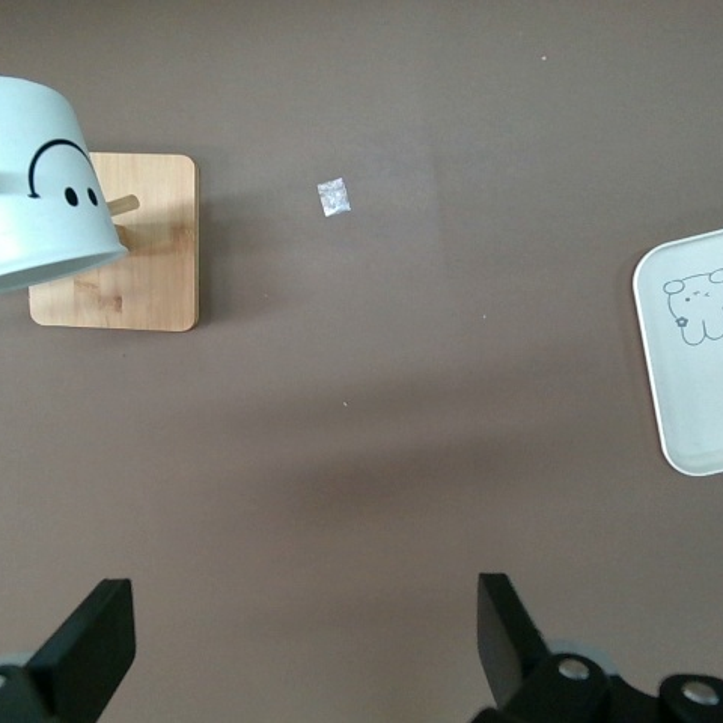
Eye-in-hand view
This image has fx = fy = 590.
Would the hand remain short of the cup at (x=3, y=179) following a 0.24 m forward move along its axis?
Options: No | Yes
No
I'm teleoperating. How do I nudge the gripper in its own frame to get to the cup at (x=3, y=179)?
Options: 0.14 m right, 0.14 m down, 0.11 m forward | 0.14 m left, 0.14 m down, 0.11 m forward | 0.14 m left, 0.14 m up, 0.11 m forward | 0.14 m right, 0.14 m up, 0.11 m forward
0.14 m left, 0.14 m up, 0.11 m forward
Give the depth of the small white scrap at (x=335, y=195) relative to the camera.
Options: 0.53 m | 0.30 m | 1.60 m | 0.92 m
0.53 m
